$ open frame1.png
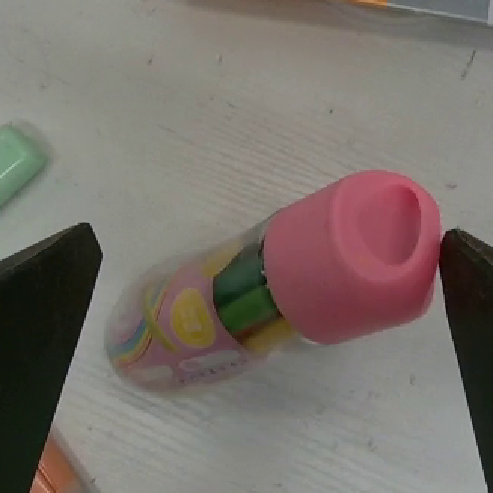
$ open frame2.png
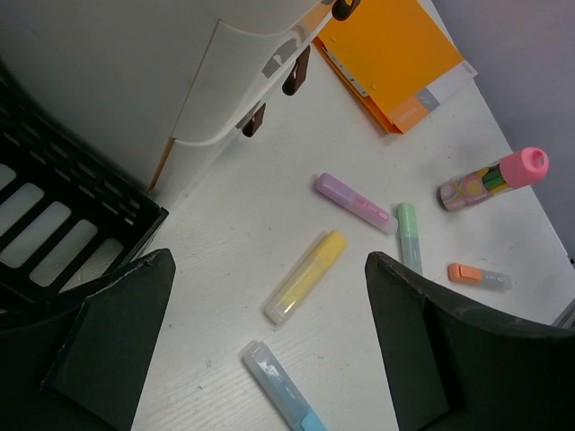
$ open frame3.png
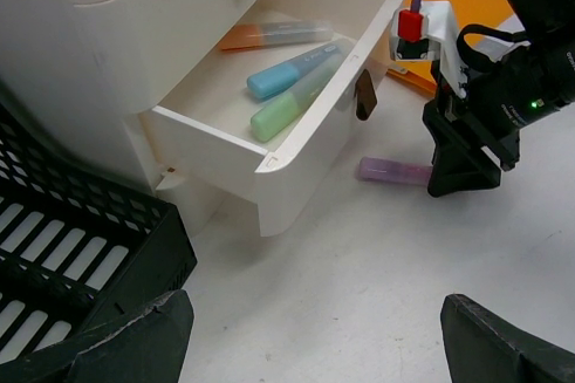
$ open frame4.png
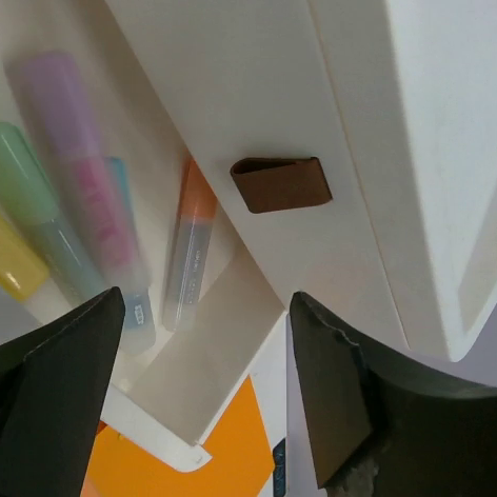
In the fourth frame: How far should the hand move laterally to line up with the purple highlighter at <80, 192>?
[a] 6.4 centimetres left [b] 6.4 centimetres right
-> [a] 6.4 centimetres left
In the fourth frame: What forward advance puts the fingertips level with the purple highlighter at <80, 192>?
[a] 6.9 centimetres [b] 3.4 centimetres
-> [a] 6.9 centimetres
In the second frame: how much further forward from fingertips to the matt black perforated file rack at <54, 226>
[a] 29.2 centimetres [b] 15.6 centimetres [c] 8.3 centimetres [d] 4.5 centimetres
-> [c] 8.3 centimetres
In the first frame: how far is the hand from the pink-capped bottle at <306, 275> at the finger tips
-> 1.3 centimetres.
